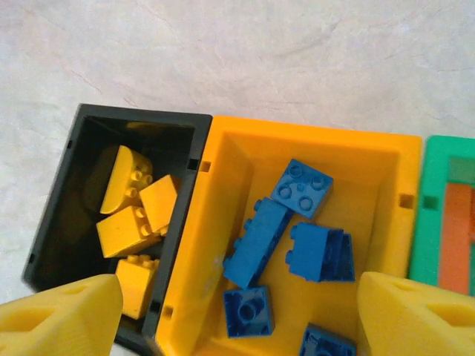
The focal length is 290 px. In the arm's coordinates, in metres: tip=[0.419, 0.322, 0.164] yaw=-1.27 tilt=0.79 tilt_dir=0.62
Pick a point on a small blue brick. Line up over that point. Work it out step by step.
Small blue brick: pixel (320, 257)
Going straight down, the gripper lands at: (295, 274)
Error right in the image ≈ 0.022 m
Error up in the image ≈ 0.011 m
Image right, in the arm's axes = (cos(yaw), sin(yaw)) = (cos(-1.27), sin(-1.27)) = (0.296, -0.955)
Image up, in the arm's axes = (-sin(yaw), cos(yaw)) = (0.955, 0.296)
Move = error right × image right + error up × image up = 0.022 × (0.296, -0.955) + 0.011 × (0.955, 0.296) = (0.017, -0.018) m
Target = tip + move = (0.419, 0.322) + (0.017, -0.018) = (0.436, 0.304) m
Length of the move = √(0.017² + (-0.018)²) = 0.025 m
Lined up to begin with (within 0.02 m)? 0.025 ≥ 0.02, so no
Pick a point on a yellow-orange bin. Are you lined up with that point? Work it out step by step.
Yellow-orange bin: pixel (373, 167)
Going straight down, the gripper lands at: (295, 274)
Error right in the image ≈ 0.057 m
Error up in the image ≈ 0.064 m
Image right, in the arm's axes = (cos(yaw), sin(yaw)) = (cos(-1.27), sin(-1.27)) = (0.296, -0.955)
Image up, in the arm's axes = (-sin(yaw), cos(yaw)) = (0.955, 0.296)
Move = error right × image right + error up × image up = 0.057 × (0.296, -0.955) + 0.064 × (0.955, 0.296) = (0.078, -0.035) m
Target = tip + move = (0.419, 0.322) + (0.078, -0.035) = (0.497, 0.287) m
Length of the move = √(0.078² + (-0.035)²) = 0.085 m
Lined up (within 0.02 m)? 0.085 ≥ 0.02, so no
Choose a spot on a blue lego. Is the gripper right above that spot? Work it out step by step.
Blue lego: pixel (302, 189)
Going straight down, the gripper lands at: (295, 274)
Error right in the image ≈ 0.013 m
Error up in the image ≈ 0.056 m
Image right, in the arm's axes = (cos(yaw), sin(yaw)) = (cos(-1.27), sin(-1.27)) = (0.296, -0.955)
Image up, in the arm's axes = (-sin(yaw), cos(yaw)) = (0.955, 0.296)
Move = error right × image right + error up × image up = 0.013 × (0.296, -0.955) + 0.056 × (0.955, 0.296) = (0.057, 0.004) m
Target = tip + move = (0.419, 0.322) + (0.057, 0.004) = (0.476, 0.326) m
Length of the move = √(0.057² + 0.004²) = 0.057 m
Lined up (within 0.02 m)? 0.057 ≥ 0.02, so no
